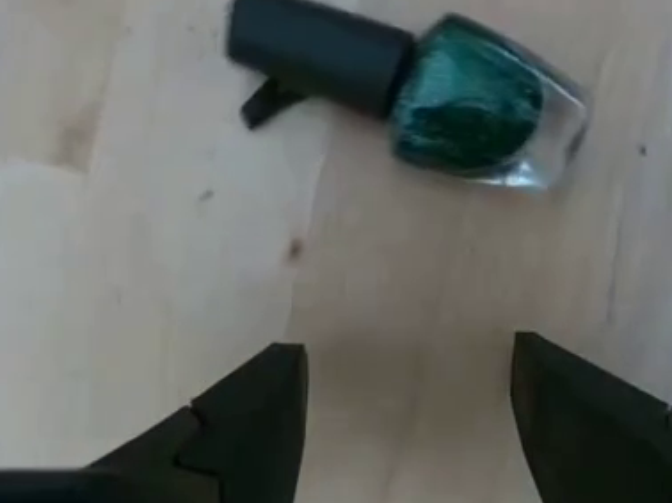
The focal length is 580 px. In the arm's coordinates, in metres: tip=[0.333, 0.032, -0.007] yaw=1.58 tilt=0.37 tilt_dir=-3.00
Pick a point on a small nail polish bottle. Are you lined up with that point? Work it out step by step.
Small nail polish bottle: pixel (484, 111)
Where the gripper would land: (406, 353)
Gap right in the image ≈ 0.013 m
Gap up in the image ≈ 0.042 m
Image right, in the arm's axes = (cos(yaw), sin(yaw)) = (cos(1.58), sin(1.58)) = (-0.009, 1.000)
Image up, in the arm's axes = (-sin(yaw), cos(yaw)) = (-1.000, -0.009)
Move = gap right × image right + gap up × image up = 0.013 × (-0.009, 1.000) + 0.042 × (-1.000, -0.009) = (-0.042, 0.013) m
New position = tip + move = (0.333, 0.032) + (-0.042, 0.013) = (0.291, 0.045) m
Length of the move = √((-0.042)² + 0.013²) = 0.044 m
Lined up (within 0.02 m)? 0.044 ≥ 0.02, so no
